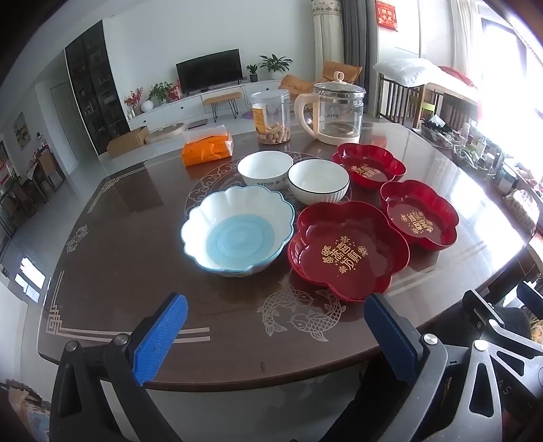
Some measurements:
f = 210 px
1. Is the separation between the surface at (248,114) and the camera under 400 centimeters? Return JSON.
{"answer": true}
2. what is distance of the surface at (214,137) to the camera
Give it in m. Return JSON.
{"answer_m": 0.528}
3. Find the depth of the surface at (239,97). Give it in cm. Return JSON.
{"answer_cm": 221.4}
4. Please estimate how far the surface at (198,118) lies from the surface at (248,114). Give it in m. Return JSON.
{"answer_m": 0.727}
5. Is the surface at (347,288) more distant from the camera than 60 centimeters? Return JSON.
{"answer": false}
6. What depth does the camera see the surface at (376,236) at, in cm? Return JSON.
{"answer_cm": 31.7}
